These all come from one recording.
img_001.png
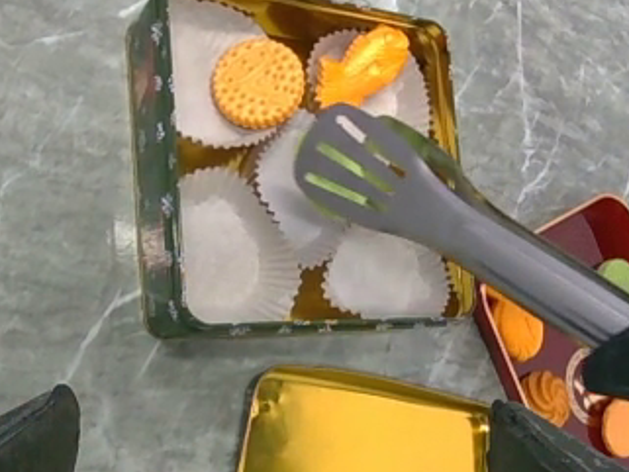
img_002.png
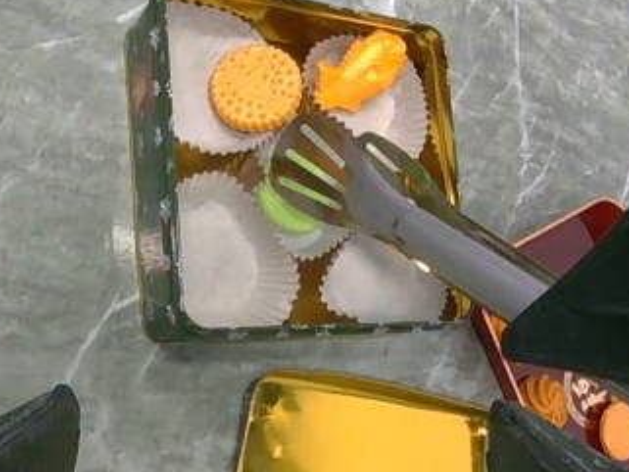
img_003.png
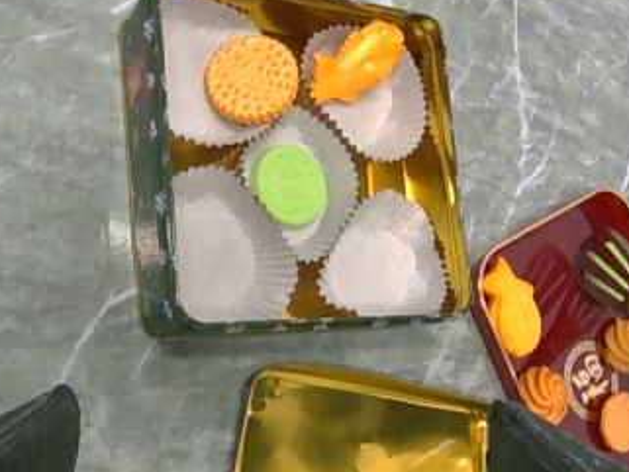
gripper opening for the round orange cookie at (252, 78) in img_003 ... 5 centimeters
